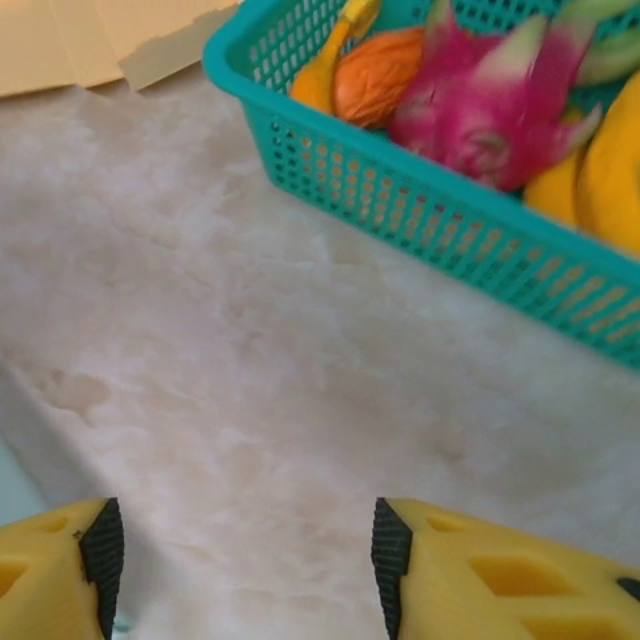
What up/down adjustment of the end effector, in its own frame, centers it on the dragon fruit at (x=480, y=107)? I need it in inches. The up/down offset of the dragon fruit at (x=480, y=107) from the tool axis, in the end effector's frame, is 2.2 inches up.
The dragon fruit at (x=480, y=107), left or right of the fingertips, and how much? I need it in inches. Roughly 5.2 inches right for the dragon fruit at (x=480, y=107).
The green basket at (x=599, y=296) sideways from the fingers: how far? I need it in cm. About 18.1 centimeters right.
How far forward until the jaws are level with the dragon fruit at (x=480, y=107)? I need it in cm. 24.6 centimeters from the fingertips.
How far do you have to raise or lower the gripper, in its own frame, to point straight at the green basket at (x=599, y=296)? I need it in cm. The up/down move of the end effector in its own frame that lines it up with the green basket at (x=599, y=296) is 3.0 centimeters down.
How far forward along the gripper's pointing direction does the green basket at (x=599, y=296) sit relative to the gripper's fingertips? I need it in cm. I'd say 17.6 centimeters.
